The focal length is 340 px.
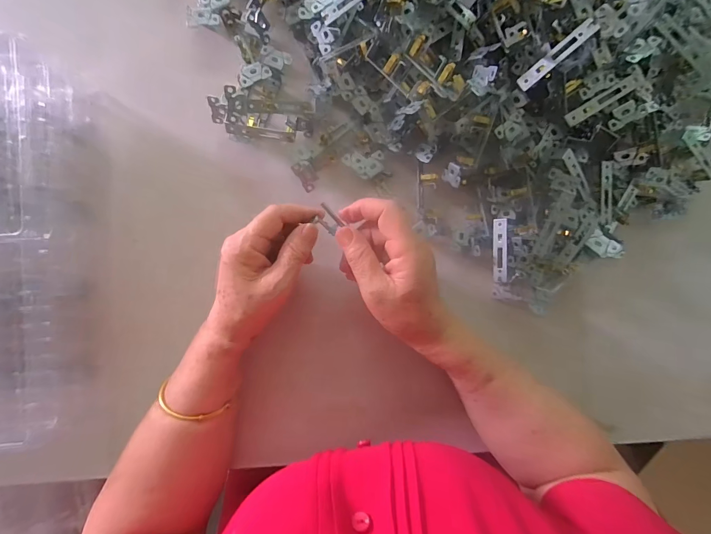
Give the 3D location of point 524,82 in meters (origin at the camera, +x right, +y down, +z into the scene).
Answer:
(0.157, -0.171, 0.313)

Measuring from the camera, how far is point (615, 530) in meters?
0.234

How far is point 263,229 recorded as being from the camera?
0.289 m

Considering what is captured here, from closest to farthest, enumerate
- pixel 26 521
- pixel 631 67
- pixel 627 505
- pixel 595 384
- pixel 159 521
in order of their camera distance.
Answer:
pixel 627 505, pixel 159 521, pixel 631 67, pixel 595 384, pixel 26 521

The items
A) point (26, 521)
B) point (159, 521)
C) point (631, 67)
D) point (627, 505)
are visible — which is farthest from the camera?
point (26, 521)

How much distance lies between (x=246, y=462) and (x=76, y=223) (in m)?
0.292

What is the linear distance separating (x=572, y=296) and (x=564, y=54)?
0.262 m

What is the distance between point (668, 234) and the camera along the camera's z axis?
39.3 centimetres

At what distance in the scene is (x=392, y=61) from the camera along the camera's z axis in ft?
1.045

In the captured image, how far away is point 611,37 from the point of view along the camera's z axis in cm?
29.7

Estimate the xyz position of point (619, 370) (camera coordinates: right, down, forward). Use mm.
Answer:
(304, 119, 389)

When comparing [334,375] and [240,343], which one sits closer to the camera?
[240,343]

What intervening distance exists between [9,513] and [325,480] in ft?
1.725

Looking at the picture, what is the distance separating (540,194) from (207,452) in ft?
1.376

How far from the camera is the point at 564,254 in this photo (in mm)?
361

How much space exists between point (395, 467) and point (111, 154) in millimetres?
404

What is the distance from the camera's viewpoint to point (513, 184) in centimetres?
36.2

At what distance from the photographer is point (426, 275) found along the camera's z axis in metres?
0.282

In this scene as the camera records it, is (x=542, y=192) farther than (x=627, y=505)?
Yes

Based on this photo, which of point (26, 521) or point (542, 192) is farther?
point (26, 521)

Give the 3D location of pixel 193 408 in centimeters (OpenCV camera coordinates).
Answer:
(-14.4, 12.5, 29.8)

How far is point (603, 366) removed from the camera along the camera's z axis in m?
0.402

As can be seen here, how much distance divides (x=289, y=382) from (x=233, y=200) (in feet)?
0.687
